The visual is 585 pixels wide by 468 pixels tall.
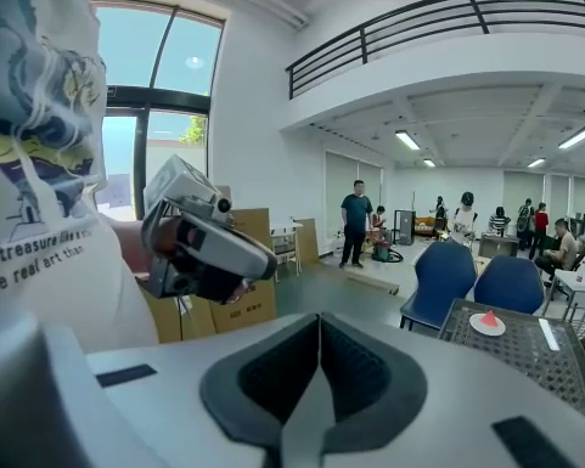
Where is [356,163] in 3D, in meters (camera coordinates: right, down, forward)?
(1.671, -1.883, 4.451)

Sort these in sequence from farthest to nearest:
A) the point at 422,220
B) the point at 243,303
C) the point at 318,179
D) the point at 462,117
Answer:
1. the point at 422,220
2. the point at 318,179
3. the point at 462,117
4. the point at 243,303

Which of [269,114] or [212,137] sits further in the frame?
[269,114]

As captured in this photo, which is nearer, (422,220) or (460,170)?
(460,170)

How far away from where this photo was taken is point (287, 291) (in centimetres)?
234.7

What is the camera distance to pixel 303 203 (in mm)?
3528

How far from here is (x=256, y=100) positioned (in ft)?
8.425

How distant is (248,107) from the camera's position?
8.292 ft

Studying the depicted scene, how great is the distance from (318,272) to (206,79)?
11.730 ft

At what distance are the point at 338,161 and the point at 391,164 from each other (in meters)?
2.709

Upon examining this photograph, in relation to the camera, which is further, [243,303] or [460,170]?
[460,170]

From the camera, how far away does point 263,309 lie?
1.503m

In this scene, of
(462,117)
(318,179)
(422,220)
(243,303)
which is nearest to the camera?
(243,303)

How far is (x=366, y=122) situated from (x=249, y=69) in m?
2.227

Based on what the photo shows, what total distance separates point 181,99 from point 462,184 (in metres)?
6.892

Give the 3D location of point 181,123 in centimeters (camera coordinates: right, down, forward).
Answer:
(-169.2, -159.6, 232.9)

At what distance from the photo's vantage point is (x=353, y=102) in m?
1.856

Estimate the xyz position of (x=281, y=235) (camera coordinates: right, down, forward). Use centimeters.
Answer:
(-16.7, 1.8, 278.3)

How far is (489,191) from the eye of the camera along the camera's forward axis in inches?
135.68

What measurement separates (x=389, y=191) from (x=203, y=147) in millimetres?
5704

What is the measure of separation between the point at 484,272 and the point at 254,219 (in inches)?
61.58

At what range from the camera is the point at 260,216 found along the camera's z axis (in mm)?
1405

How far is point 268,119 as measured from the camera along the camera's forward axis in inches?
108.86
